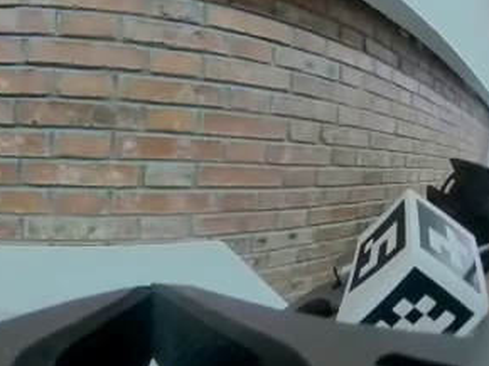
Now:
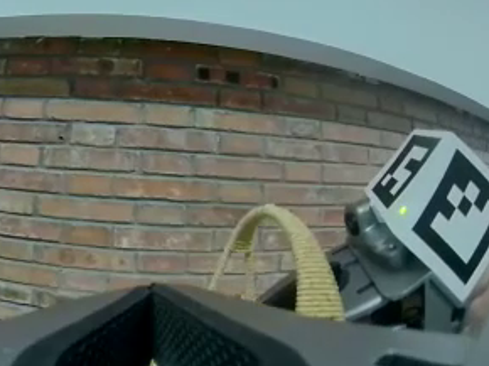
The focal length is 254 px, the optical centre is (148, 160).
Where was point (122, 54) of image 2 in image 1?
out of view
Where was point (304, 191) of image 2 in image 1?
[176, 86]
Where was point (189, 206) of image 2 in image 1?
[19, 101]
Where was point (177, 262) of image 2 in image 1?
[9, 170]
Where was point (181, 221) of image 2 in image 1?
[9, 120]
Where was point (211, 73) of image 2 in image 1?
out of view
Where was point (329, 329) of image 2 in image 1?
on the gripper
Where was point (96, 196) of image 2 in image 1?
out of view
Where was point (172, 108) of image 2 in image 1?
out of view
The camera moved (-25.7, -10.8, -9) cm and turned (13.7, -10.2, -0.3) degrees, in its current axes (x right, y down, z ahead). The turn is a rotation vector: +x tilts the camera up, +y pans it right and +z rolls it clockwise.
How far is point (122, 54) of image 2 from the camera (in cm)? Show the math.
Match in image 1: out of view, so can't triangulate
Depth ≈ 61.0 cm
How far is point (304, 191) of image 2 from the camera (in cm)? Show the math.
Match in image 1: (176, 86)
Lens distortion: too large to triangulate
Depth ≈ 60.5 cm
